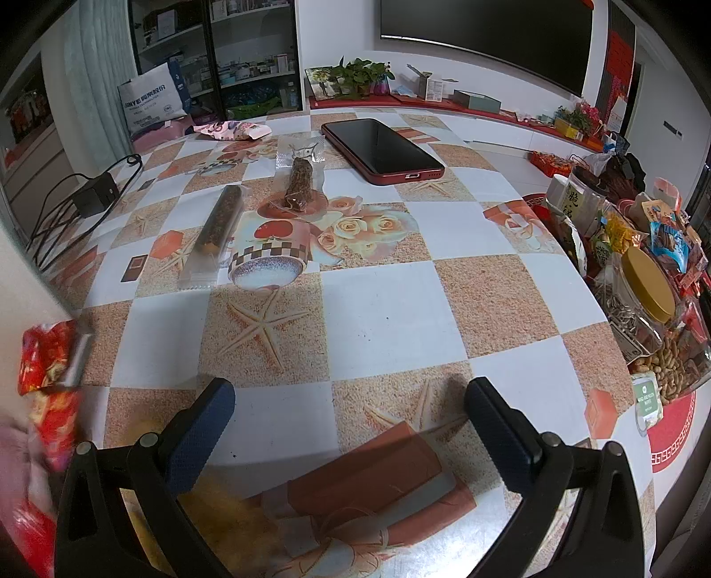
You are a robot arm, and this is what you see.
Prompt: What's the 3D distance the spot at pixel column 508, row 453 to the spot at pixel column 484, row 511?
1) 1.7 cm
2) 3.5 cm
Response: 2)

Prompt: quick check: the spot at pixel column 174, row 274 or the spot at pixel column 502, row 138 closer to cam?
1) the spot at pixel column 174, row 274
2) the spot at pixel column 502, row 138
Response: 1)

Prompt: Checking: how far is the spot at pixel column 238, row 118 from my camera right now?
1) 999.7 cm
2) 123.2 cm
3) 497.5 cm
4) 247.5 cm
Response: 2)

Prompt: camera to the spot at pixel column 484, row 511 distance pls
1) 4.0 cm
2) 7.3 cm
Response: 2)

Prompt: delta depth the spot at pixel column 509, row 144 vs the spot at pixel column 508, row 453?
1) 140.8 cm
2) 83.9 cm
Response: 1)

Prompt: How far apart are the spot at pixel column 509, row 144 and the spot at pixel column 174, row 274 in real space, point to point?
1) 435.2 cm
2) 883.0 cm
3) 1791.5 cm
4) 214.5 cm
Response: 4)

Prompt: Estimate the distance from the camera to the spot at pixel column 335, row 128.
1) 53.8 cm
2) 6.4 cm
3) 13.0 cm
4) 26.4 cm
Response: 4)

